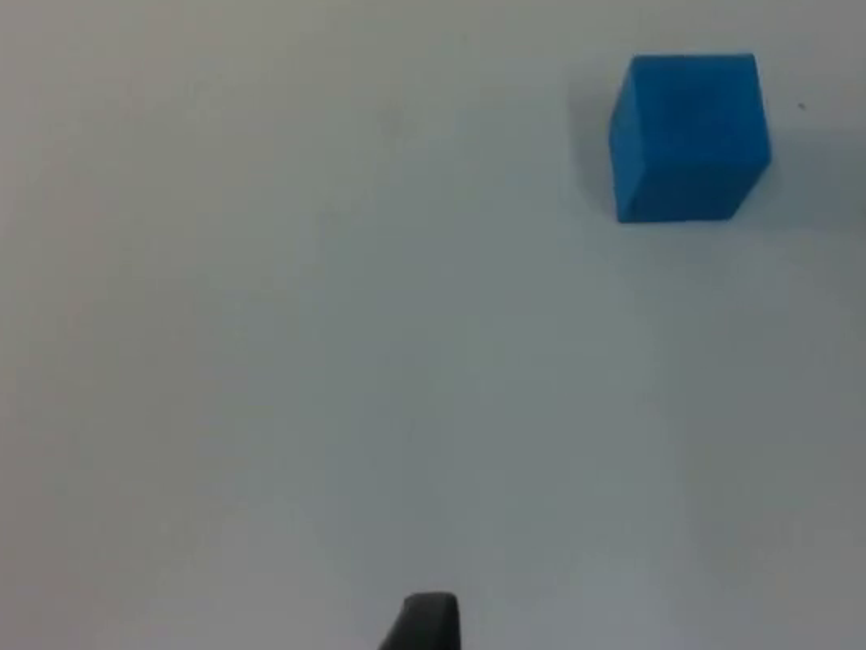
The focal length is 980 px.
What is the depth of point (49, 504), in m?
0.35
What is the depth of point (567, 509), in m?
0.37
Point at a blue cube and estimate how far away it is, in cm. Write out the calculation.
Location: (689, 137)
Endpoints: (688, 57), (692, 220)
Size in the image = √((692 − 688)² + (220 − 57)²) = 163 px
Physical size ≈ 6.4 cm
Depth = focal length × physical size / size in the image = 980 × 6.4 / 163 = 38.5 cm
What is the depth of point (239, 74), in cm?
42.3
